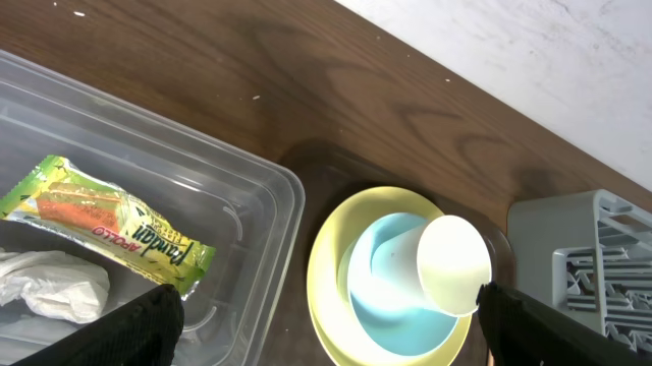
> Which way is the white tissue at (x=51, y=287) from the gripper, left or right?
left
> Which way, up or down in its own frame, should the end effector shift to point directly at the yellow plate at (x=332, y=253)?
down
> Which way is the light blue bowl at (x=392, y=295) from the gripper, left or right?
right
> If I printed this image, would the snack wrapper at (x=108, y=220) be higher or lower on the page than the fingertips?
higher
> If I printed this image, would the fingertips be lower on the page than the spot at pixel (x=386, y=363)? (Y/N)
N
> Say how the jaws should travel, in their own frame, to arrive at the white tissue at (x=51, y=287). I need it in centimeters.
left 16.5 centimeters; down 6.9 centimeters; forward 7.6 centimeters
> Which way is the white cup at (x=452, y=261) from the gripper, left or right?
right
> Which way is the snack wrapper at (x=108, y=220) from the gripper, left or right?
left
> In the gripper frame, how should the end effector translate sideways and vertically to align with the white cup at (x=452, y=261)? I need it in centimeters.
right 9.9 centimeters; down 10.0 centimeters
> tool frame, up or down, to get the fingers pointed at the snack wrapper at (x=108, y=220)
down
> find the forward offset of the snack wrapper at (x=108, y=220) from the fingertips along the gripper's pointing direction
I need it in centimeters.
12.2 centimeters
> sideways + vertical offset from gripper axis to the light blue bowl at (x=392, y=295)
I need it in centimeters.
right 5.4 centimeters; down 13.8 centimeters
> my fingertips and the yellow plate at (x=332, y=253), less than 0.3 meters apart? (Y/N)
Y
